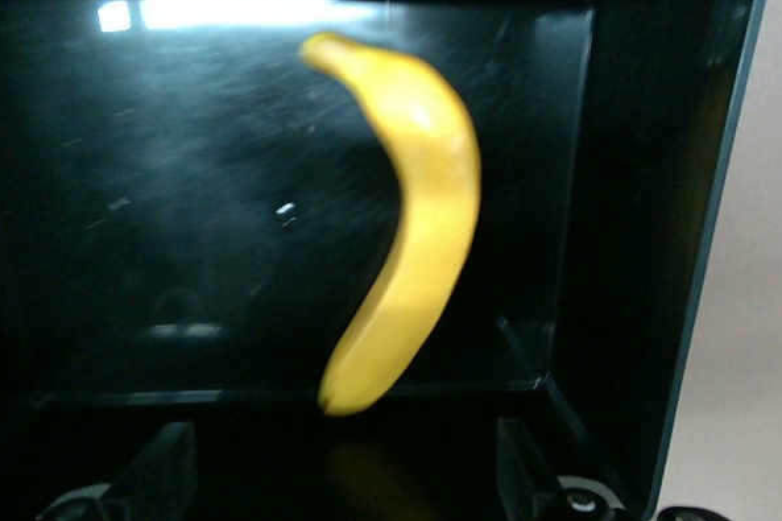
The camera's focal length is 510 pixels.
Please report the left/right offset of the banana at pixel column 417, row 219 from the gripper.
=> right by 27 millimeters
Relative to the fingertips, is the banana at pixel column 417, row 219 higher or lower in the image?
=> higher
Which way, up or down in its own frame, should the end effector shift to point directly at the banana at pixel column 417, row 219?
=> up
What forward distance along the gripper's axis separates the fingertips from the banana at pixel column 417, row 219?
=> ~74 millimeters
